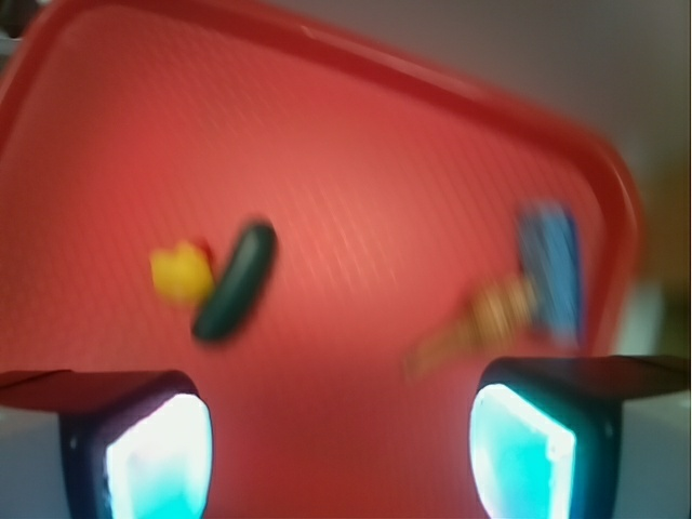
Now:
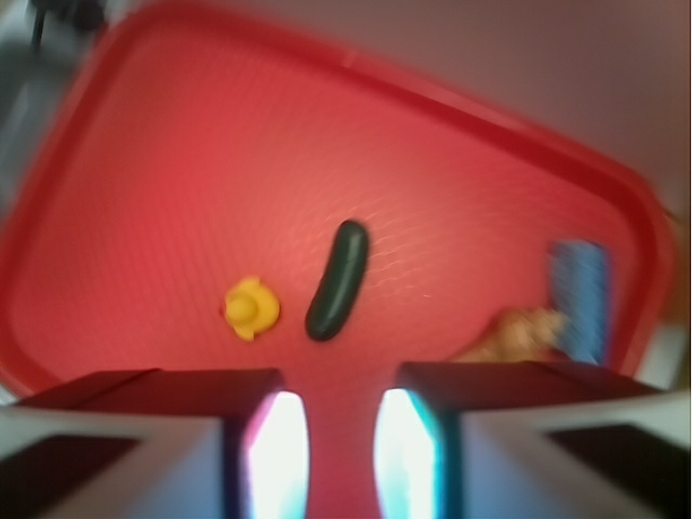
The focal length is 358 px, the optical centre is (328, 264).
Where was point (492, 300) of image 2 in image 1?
[460, 273]
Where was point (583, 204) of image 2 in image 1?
[546, 169]
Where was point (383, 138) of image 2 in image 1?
[335, 111]
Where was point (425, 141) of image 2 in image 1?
[380, 111]
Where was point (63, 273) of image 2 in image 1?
out of view
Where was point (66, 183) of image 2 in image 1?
out of view
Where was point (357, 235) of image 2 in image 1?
moved
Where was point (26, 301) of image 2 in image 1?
out of view
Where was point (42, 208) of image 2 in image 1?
out of view
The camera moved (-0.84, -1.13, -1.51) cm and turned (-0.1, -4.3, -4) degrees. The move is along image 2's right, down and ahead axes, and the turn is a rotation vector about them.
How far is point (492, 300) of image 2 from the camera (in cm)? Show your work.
Same point in image 1: (460, 273)
Lens distortion: small
With the camera's turn undone = (460, 273) rotated by (0.1, 4.3, 4) degrees = (490, 283)
Shift in y = 283 - 300 = -17 px
Pixels from centre = 283 - 264 = 19 px
Depth = (focal length * move down - pixels from centre * move ahead) / shift = (358 * (-1.13) - 19 * (-1.51)) / (-17) = (-404.54 - (-28.69)) / (-17) = -375.85 / (-17) = 22.1 cm
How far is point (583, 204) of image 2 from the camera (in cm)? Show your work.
Same point in image 1: (546, 169)
Lens distortion: too large to triangulate
Estimated depth ~ 22.0 cm
